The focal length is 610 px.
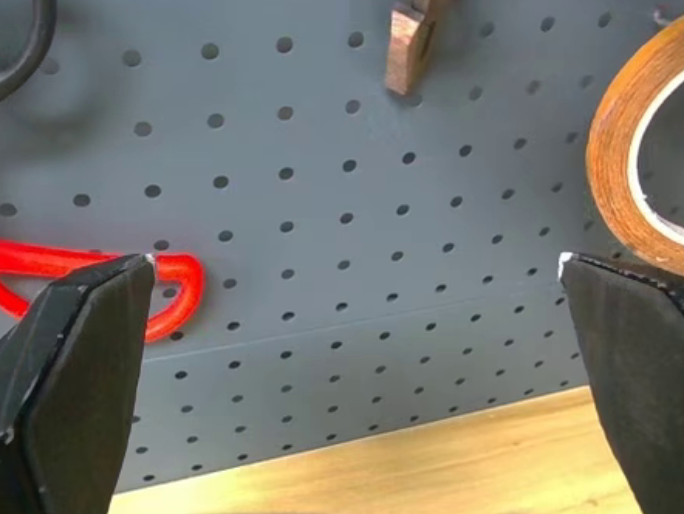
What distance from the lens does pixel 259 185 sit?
229 millimetres

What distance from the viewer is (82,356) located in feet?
0.24

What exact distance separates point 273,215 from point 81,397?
0.559ft

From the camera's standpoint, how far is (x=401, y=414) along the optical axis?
34.8 cm

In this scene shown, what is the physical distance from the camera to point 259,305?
268mm

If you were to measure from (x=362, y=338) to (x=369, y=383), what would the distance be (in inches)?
1.35

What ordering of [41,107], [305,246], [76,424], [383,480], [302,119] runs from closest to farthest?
[76,424]
[41,107]
[302,119]
[305,246]
[383,480]

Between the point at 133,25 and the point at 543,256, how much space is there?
220mm

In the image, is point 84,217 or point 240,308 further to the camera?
point 240,308

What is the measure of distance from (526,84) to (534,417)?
0.687 feet

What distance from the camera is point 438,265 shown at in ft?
0.95

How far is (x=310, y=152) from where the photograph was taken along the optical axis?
0.743 ft

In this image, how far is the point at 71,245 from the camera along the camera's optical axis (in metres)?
0.22

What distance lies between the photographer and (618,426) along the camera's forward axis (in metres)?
0.09

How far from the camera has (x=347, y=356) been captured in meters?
0.31

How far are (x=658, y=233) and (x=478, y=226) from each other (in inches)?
3.11

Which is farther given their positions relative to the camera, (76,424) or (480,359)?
(480,359)

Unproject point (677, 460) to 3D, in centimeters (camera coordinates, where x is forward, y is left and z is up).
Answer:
(7.9, -4.1, -2.5)

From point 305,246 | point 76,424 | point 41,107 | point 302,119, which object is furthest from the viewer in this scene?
point 305,246

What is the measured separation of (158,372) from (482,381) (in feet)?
0.59

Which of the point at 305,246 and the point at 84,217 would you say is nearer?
the point at 84,217

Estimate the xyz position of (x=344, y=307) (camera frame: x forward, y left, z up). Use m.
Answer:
(0.287, -0.001, -0.023)

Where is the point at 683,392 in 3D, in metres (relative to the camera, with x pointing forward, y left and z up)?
(0.077, -0.041, -0.016)
